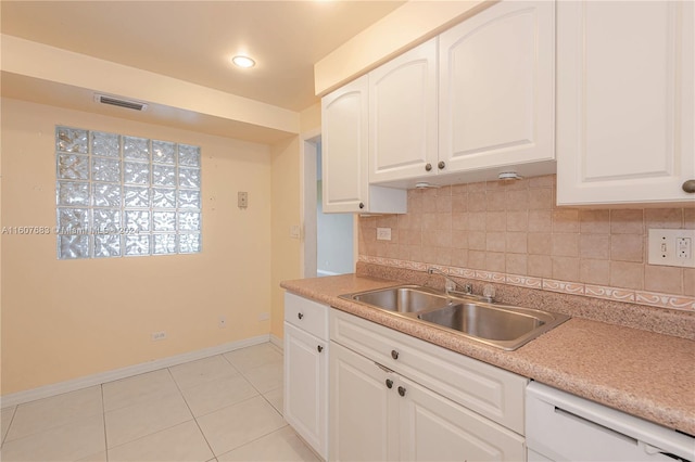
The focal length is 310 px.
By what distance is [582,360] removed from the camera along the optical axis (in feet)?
2.78

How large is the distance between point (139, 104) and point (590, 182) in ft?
8.62

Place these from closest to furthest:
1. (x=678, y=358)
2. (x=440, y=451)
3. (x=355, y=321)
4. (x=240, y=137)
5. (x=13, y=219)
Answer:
(x=678, y=358), (x=440, y=451), (x=355, y=321), (x=13, y=219), (x=240, y=137)

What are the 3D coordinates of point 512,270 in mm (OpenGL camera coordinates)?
(775, -187, -1478)

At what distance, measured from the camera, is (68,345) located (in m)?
2.34

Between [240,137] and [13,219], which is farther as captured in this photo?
[240,137]

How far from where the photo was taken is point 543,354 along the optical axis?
886mm

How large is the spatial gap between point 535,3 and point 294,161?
2243mm

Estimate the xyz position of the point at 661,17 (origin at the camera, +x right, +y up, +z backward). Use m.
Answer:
(0.84, 0.57, -0.84)

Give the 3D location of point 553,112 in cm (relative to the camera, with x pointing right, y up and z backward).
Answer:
(67, 39, -103)

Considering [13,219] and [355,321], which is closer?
[355,321]

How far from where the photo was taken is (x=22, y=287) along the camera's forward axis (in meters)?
2.18

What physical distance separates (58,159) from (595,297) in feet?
10.9

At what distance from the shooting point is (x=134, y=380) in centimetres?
252

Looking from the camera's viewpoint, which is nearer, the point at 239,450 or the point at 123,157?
the point at 239,450

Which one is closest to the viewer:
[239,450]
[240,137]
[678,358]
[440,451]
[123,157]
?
[678,358]

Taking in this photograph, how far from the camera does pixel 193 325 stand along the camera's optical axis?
2887 millimetres

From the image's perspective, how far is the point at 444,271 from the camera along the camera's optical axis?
176cm

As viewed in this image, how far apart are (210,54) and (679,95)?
2177 mm

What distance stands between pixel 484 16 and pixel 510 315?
1.21 meters

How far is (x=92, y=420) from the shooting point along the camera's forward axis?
2.00 metres

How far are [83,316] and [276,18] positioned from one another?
2.51 m

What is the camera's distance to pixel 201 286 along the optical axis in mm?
2926
